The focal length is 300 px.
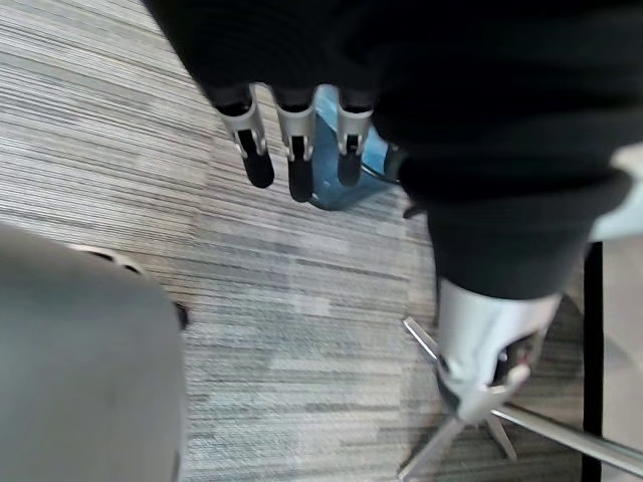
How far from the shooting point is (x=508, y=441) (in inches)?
26.98

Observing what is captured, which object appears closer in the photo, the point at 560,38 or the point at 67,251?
the point at 560,38

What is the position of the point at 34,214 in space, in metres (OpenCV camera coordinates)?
(-0.440, -0.051, 0.446)

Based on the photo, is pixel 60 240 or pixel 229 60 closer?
pixel 229 60

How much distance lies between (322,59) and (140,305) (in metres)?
0.197

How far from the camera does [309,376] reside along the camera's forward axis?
0.573 meters

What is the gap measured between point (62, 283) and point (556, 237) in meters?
0.199

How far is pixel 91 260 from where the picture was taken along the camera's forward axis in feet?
0.610

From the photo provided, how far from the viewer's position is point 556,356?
816mm

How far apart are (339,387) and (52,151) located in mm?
625

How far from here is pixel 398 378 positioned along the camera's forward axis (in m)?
0.644

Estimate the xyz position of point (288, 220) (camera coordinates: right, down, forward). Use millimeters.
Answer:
(-84, -56, 592)

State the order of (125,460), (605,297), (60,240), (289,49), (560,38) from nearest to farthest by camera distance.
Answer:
(560,38) → (289,49) → (125,460) → (60,240) → (605,297)

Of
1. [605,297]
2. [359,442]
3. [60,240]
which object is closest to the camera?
[60,240]

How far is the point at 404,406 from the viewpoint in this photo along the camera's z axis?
25.26 inches

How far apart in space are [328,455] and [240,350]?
0.261 meters

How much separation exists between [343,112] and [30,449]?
0.177m

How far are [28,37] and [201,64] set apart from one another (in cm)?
66.7

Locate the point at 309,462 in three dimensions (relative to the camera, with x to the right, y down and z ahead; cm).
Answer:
(-4.0, 39.1, 55.5)

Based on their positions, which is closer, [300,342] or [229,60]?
[229,60]

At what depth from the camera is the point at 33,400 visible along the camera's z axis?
0.113 meters

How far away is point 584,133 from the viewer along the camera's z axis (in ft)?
0.132

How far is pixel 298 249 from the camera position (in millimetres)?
594
